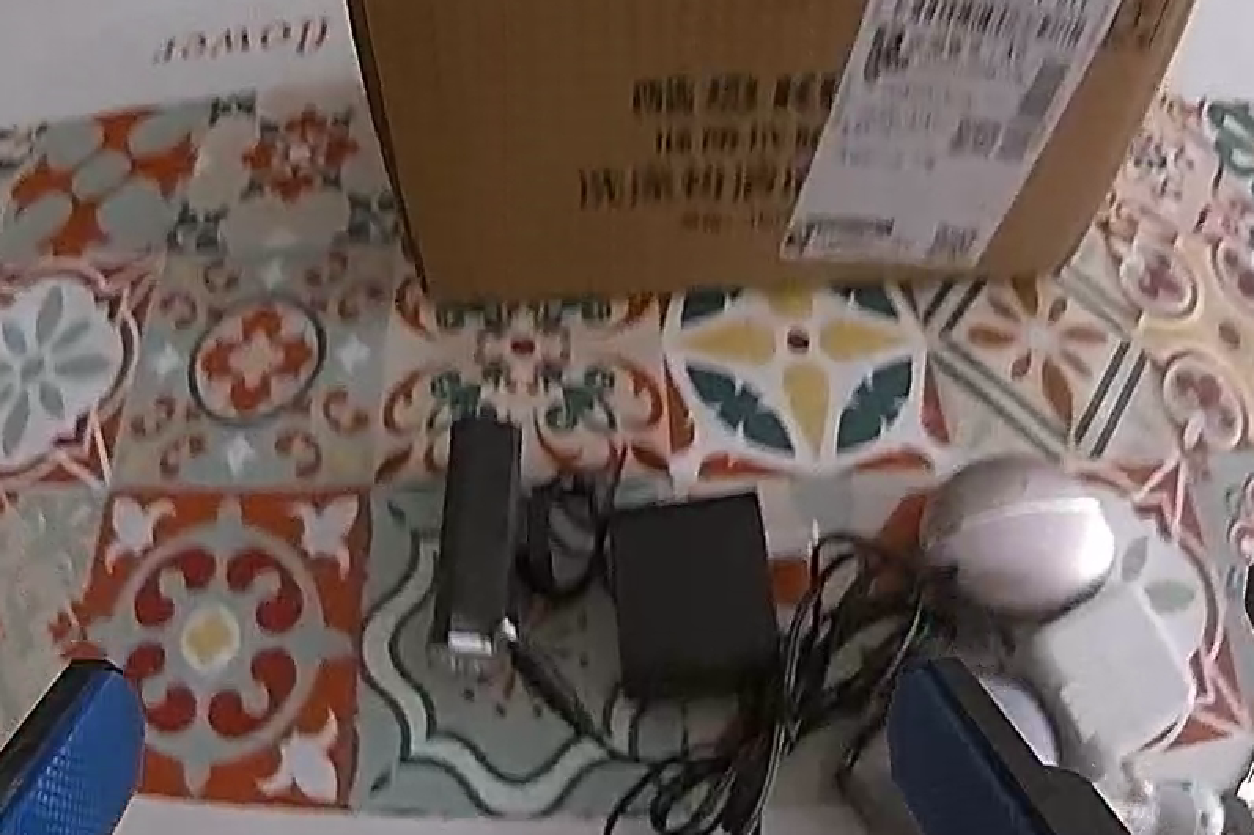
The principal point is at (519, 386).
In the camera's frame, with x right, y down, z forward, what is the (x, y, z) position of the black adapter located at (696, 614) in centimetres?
(4.6, 5.4, 24.1)
